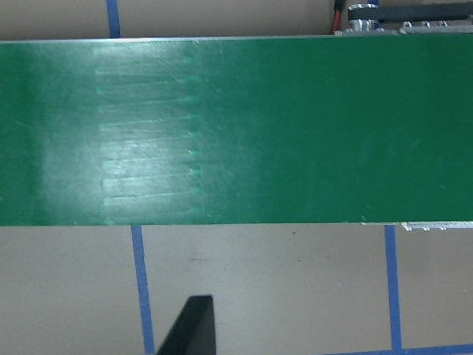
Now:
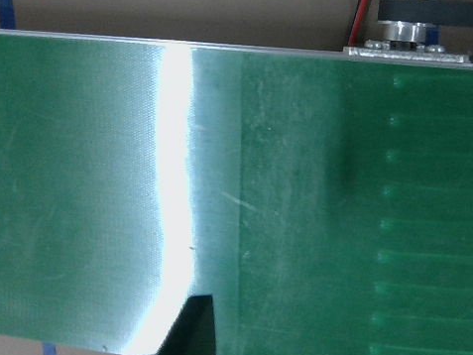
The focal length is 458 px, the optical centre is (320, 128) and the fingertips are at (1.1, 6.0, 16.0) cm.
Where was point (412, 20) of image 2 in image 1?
[366, 18]
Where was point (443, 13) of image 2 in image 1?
[381, 13]
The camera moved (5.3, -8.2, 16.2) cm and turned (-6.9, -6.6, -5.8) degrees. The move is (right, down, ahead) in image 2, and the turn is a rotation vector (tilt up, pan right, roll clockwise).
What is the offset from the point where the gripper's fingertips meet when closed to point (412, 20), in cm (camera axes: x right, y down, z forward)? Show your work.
Same point in image 1: (366, 18)
Lens distortion: small
With the camera's turn undone = (366, 18) rotated by (6.9, 6.6, 5.8) degrees = (437, -37)
Parallax in y = -37 − 20 = -57 px
Pixels from centre = -37 − 128 = -165 px
Depth = (focal length × move down − pixels from centre × move ahead) ÷ parallax = (458 × (-8.2) − (-165) × 16.2) ÷ (-57) = (-3755.6 − (-2673)) ÷ (-57) = -1082.6 ÷ (-57) = 19.0 cm
Right of the camera = (x − centre x) × depth ÷ focal length = (412 − 320) × 19.0 ÷ 458 = 3.8 cm
Down from the camera = (y − centre y) × depth ÷ focal length = (20 − 128) × 19.0 ÷ 458 = -4.5 cm
Offset = (right, down, depth) − fingertips = (3.8, -4.5, 19.0) − (1.1, 6.0, 16.0) = (2.7, -10.5, 3.0) cm
Would the fingertips close on that exact spot? no
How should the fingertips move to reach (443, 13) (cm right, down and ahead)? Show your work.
Same point in image 1: (381, 13)
Lens distortion: small
With the camera's turn undone = (381, 13) rotated by (6.9, 6.6, 5.8) degrees = (454, -41)
Parallax in y = -41 − 13 = -54 px
Pixels from centre = -41 − 128 = -169 px
Depth = (focal length × move down − pixels from centre × move ahead) ÷ parallax = (458 × (-8.2) − (-169) × 16.2) ÷ (-54) = (-3755.6 − (-2737.8)) ÷ (-54) = -1017.8 ÷ (-54) = 18.8 cm
Right of the camera = (x − centre x) × depth ÷ focal length = (443 − 320) × 18.8 ÷ 458 = 5.0 cm
Down from the camera = (y − centre y) × depth ÷ focal length = (13 − 128) × 18.8 ÷ 458 = -4.7 cm
Offset = (right, down, depth) − fingertips = (5.0, -4.7, 18.8) − (1.1, 6.0, 16.0) = (3.9, -10.7, 2.8) cm
Would the fingertips close on that exact spot? no
